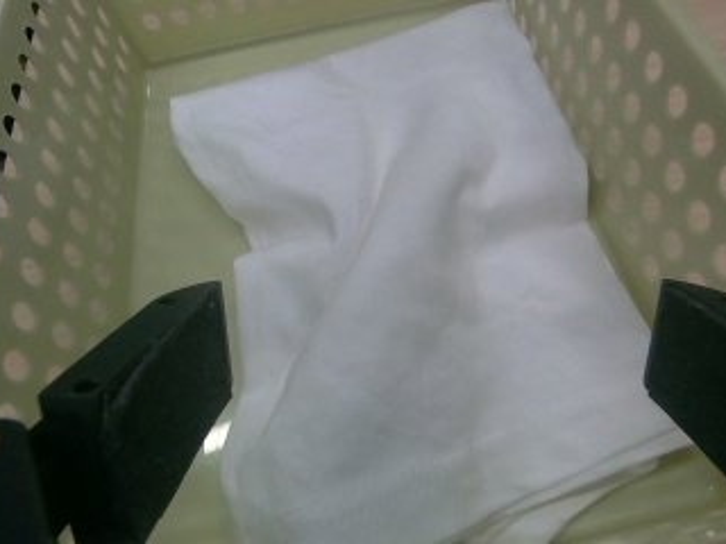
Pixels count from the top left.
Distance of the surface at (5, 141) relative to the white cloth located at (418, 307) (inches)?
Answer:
5.4
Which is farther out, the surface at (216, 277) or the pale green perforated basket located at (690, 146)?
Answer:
surface at (216, 277)
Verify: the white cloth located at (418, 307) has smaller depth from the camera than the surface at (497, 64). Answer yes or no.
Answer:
Yes
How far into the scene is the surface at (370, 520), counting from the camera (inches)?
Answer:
5.1
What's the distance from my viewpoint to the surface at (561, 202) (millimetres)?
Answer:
186
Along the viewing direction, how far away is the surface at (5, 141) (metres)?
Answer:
0.158
